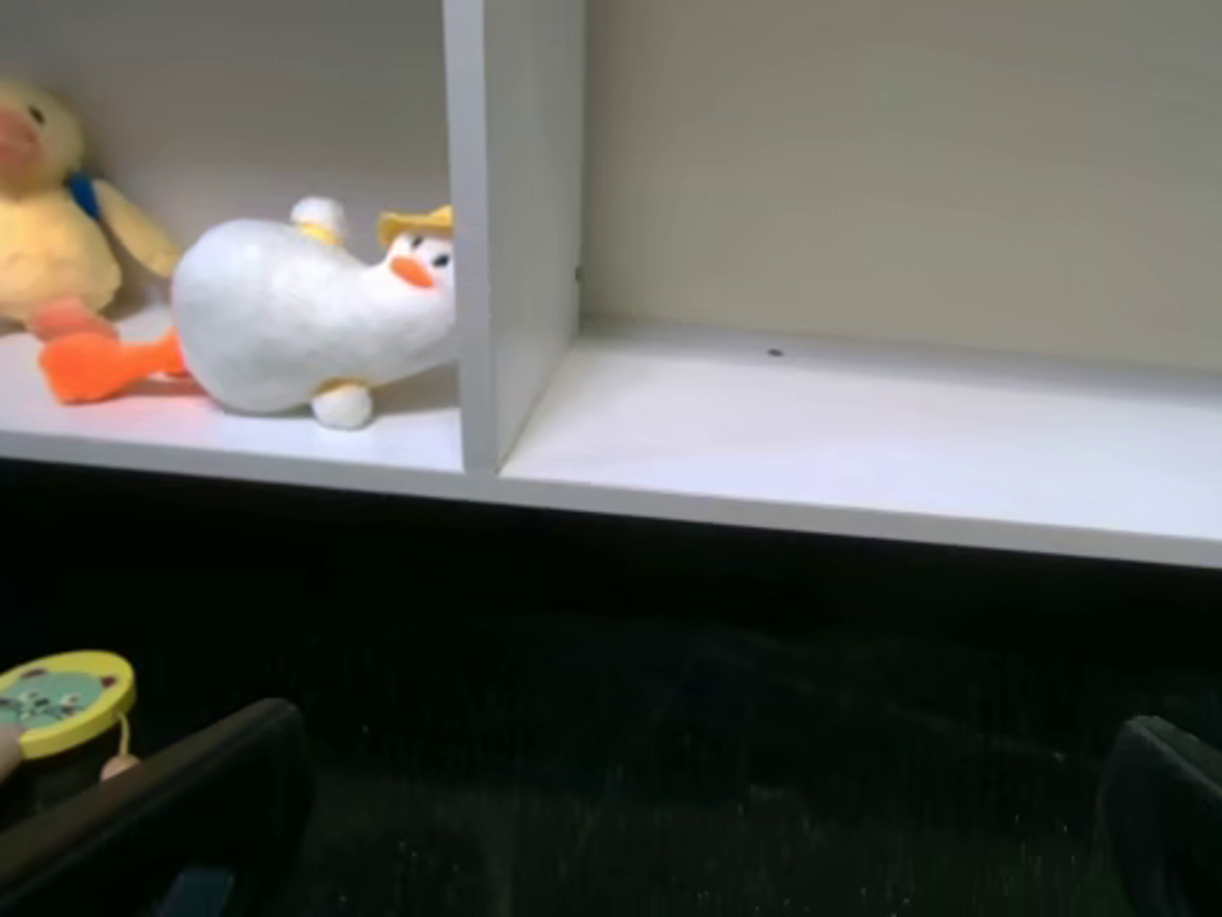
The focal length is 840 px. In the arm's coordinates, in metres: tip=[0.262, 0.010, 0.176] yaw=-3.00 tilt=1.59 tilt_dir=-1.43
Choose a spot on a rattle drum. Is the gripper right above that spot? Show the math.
Rattle drum: pixel (39, 709)
Going straight down, the gripper lands: below the picture
Offset right in the picture: about -0.232 m
Offset up in the picture: about 0.143 m
Picture right, in the arm's axes = (cos(yaw), sin(yaw)) = (cos(-3.00), sin(-3.00)) = (-0.990, -0.141)
Picture up, in the arm's axes = (-sin(yaw), cos(yaw)) = (0.141, -0.990)
Move = offset right * picture right + offset up * picture up = -0.232 * (-0.990, -0.141) + 0.143 * (0.141, -0.990) = (0.250, -0.109) m
New position = tip + move = (0.262, 0.010) + (0.250, -0.109) = (0.512, -0.099) m
Distance to move = sqrt(0.250^2 + (-0.109)^2) = 0.273 m
Lined up (within 0.02 m)? 0.273 >= 0.02, so no
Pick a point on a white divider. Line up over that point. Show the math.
White divider: pixel (510, 230)
Going straight down, the gripper lands: below the picture
Offset right in the picture: about -0.078 m
Offset up in the picture: about 0.235 m
Picture right, in the arm's axes = (cos(yaw), sin(yaw)) = (cos(-3.00), sin(-3.00)) = (-0.990, -0.141)
Picture up, in the arm's axes = (-sin(yaw), cos(yaw)) = (0.141, -0.990)
Move = offset right * picture right + offset up * picture up = -0.078 * (-0.990, -0.141) + 0.235 * (0.141, -0.990) = (0.110, -0.222) m
New position = tip + move = (0.262, 0.010) + (0.110, -0.222) = (0.372, -0.212) m
Distance to move = sqrt(0.110^2 + (-0.222)^2) = 0.248 m
Lined up to begin with (within 0.02 m)? 0.248 >= 0.02, so no
